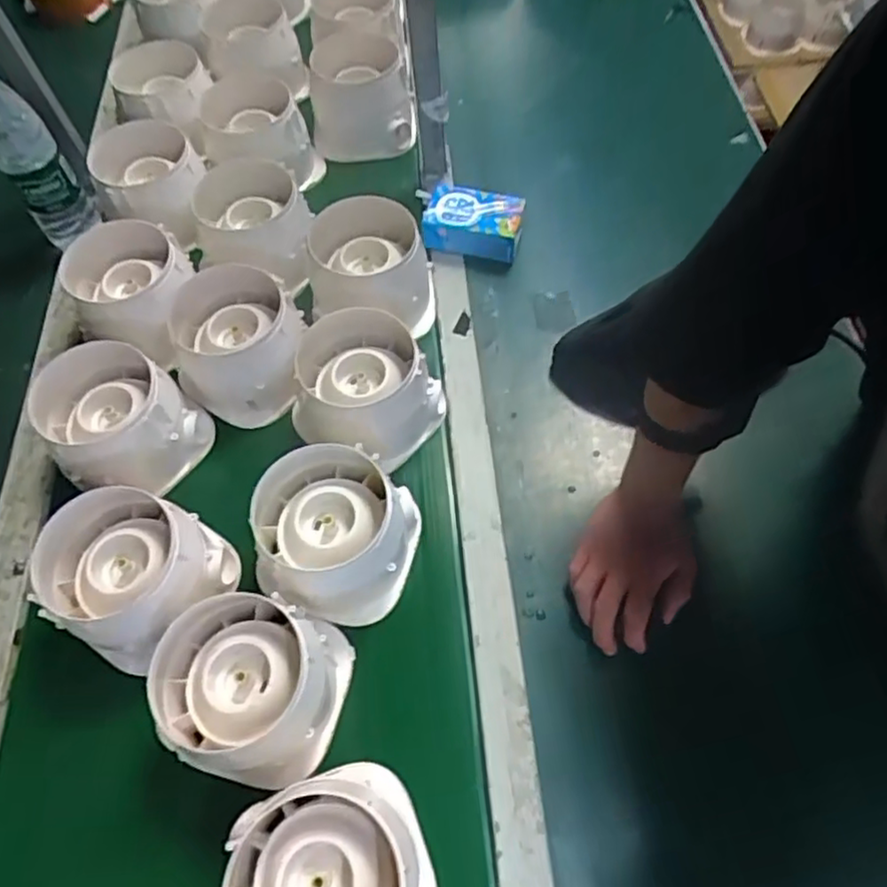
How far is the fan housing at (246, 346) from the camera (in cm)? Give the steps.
Edges: (240, 264), (240, 429)
Real size ≈ 16.9 cm
Size in the image = 429 - 264 = 165 px
Focal length ≈ 680 px
Depth = focal length · real size / size in the image = 680 · 16.9 / 165 = 69.6 cm
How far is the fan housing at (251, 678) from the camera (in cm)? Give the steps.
Edges: (152, 658), (338, 720)
Real size ≈ 15.7 cm
Size in the image = √((338 - 152)² + (720 - 658)²) = 196 px
Depth = focal length · real size / size in the image = 680 · 15.7 / 196 = 54.5 cm
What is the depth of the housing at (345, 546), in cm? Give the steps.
Edges: (341, 444), (341, 626)
Real size ≈ 16.1 cm
Size in the image = 626 - 444 = 182 px
Depth = focal length · real size / size in the image = 680 · 16.1 / 182 = 60.2 cm
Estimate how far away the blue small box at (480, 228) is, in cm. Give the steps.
Edges: (422, 213), (520, 232)
Real size ≈ 11.5 cm
Size in the image = √((520 - 422)² + (232 - 213)²) = 100 px
Depth = focal length · real size / size in the image = 680 · 11.5 / 100 = 78.2 cm
